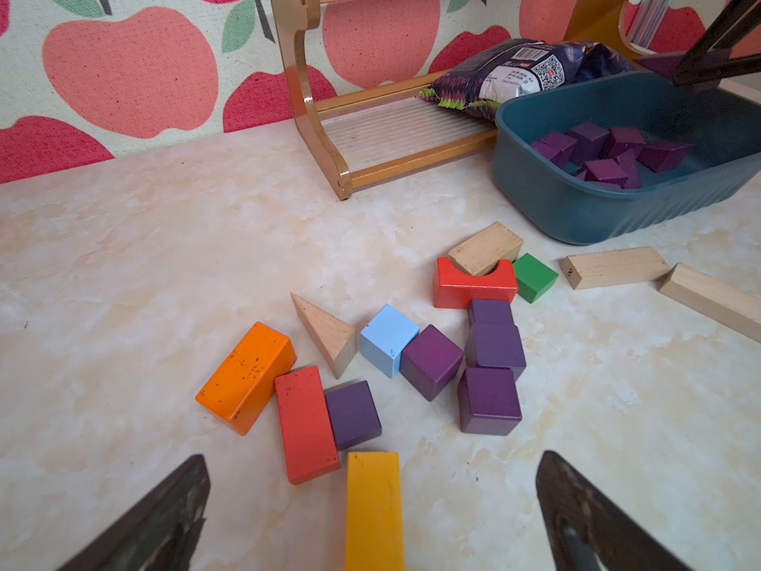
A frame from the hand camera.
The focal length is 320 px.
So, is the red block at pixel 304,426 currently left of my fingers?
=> yes
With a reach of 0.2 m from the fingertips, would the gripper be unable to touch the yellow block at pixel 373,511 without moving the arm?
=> no
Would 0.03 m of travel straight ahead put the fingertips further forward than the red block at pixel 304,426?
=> no
